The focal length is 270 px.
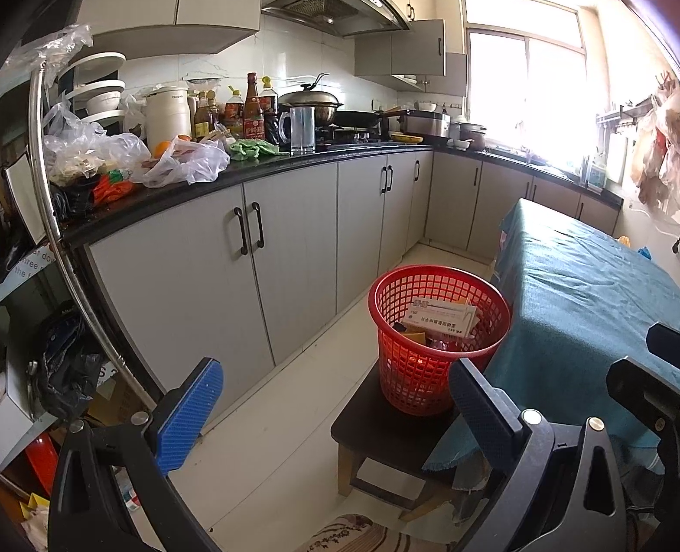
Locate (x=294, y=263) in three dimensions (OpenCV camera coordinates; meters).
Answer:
(-0.149, -0.040, 0.859)

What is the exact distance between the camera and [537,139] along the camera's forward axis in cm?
152.9

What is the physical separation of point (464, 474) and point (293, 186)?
0.768 meters

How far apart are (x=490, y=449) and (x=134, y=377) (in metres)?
0.718

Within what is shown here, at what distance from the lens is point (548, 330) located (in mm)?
200

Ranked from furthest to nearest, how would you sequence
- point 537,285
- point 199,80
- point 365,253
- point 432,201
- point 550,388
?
point 432,201 → point 365,253 → point 199,80 → point 537,285 → point 550,388

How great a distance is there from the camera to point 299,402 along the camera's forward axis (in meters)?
0.889

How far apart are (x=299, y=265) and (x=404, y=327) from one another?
1.746ft

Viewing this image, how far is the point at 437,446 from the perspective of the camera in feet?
0.715

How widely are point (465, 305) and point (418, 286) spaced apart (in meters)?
0.094

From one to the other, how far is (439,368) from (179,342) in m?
0.596

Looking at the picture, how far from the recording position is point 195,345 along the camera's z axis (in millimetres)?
617

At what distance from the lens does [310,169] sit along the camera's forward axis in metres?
0.765

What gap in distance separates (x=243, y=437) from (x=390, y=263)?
122.8 centimetres

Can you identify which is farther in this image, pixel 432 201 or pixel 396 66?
pixel 432 201

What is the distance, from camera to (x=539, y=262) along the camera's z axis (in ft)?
1.035

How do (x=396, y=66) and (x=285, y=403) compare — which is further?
(x=396, y=66)

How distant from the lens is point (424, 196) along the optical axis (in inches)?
68.25

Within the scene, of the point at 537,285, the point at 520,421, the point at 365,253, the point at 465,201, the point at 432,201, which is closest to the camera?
the point at 520,421

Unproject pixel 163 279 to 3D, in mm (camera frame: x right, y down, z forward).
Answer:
(-385, 5, 489)

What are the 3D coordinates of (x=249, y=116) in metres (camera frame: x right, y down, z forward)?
(-0.289, -0.519, 0.717)

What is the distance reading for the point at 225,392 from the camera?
0.765 meters

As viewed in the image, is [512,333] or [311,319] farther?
[311,319]
